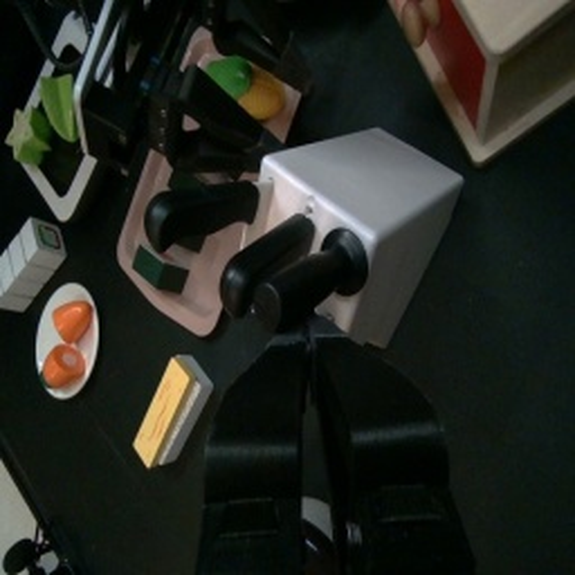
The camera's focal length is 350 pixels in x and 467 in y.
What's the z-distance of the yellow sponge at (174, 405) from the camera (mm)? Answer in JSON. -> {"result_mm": 329}
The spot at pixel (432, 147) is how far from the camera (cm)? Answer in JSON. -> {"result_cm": 28.9}
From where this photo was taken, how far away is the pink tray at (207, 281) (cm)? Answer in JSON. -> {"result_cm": 36.7}
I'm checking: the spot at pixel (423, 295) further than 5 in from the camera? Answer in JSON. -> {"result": true}
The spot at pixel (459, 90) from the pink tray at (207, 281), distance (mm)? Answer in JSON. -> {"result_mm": 259}
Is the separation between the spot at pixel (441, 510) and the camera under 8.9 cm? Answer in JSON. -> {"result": true}
